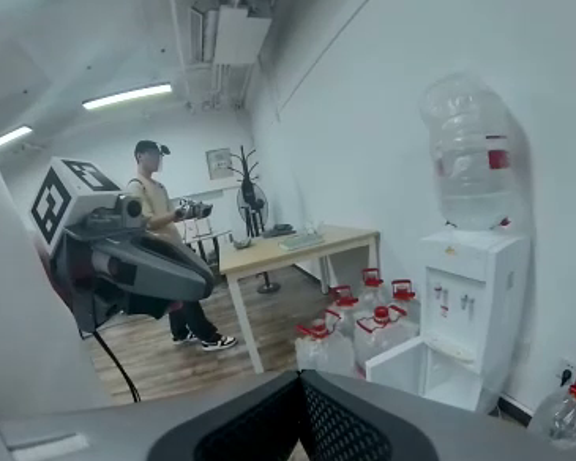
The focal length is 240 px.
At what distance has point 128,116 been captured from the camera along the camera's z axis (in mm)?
3910

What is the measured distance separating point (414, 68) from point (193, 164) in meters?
4.204

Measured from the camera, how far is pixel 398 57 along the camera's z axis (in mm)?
1048

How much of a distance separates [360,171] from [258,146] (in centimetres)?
307.5

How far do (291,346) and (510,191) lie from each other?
162.1 cm

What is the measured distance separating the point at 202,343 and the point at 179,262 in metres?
1.922

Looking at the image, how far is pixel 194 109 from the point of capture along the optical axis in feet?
14.019

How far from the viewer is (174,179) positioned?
4.305 m

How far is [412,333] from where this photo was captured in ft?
3.004

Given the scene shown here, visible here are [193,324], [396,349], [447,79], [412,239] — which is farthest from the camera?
[193,324]

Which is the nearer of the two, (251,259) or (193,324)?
(251,259)

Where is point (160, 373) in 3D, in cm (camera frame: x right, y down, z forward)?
(-99.4, 105.7, 150.6)

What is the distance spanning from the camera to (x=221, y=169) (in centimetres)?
456.2

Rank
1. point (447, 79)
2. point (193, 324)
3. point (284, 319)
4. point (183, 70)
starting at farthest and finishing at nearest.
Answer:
point (183, 70)
point (284, 319)
point (193, 324)
point (447, 79)

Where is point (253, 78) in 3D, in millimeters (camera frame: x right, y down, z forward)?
(-591, -2530, 3665)

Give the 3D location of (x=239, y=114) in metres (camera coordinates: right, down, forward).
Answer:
(-0.984, -2.327, 4.577)

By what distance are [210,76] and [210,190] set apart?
2005mm

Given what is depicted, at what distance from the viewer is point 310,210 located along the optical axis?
8.414 ft

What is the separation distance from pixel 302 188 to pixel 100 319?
8.395ft

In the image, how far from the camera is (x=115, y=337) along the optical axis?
218.5 cm

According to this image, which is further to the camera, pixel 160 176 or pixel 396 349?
pixel 160 176

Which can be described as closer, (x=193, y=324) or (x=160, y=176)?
(x=193, y=324)

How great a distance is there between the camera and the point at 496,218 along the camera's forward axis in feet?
1.996
